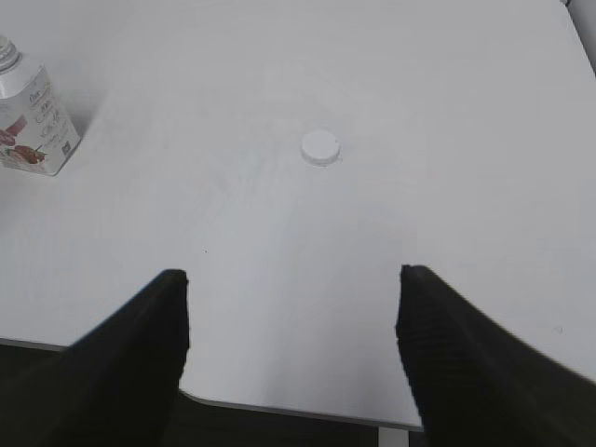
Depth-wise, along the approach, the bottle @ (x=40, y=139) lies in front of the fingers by 0.304 m.
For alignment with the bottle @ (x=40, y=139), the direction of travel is left.
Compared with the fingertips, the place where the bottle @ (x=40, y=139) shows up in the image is higher.
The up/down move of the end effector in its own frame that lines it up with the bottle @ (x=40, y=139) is 0.042 m down.
